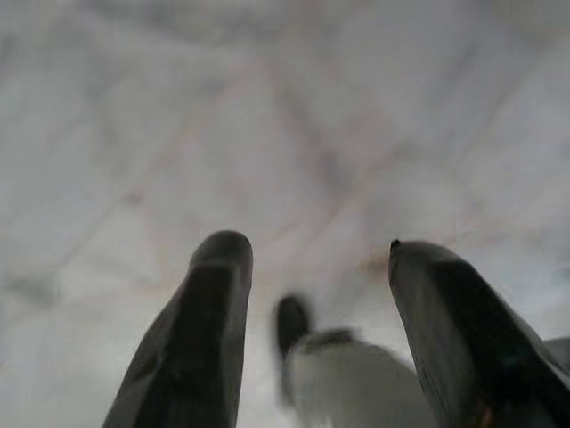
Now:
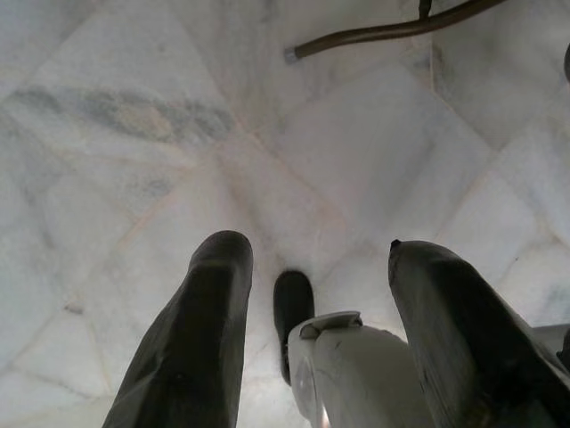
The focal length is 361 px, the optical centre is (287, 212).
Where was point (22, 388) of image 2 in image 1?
[86, 273]
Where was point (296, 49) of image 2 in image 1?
out of view
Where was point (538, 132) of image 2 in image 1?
out of view
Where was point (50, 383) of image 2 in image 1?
[111, 269]
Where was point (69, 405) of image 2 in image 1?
[129, 290]
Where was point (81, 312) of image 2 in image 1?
[140, 202]
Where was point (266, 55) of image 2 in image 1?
out of view
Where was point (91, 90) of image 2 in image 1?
out of view
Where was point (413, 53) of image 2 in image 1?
out of view
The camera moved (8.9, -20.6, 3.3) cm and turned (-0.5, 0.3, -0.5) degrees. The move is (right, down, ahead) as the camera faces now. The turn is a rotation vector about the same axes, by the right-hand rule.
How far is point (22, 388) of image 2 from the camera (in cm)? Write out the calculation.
Same point in image 1: (86, 273)
Lens distortion: small
With the camera's turn undone = (86, 273) rotated by (0.5, -0.3, 0.5) degrees = (83, 268)
Disparity in y = 268 - 388 = -120 px
Pixels from centre = 268 - 212 = 56 px
Depth = (focal length × move down - pixels from centre × move ahead) / disparity = (361 × (-20.6) - 56 × 3.3) / (-120) = (-7436.6 - 184.8) / (-120) = -7621.4 / (-120) = 63.5 cm
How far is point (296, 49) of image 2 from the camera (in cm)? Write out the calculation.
Same point in image 1: out of view, so can't triangulate
Estimated depth ≈ 64.2 cm
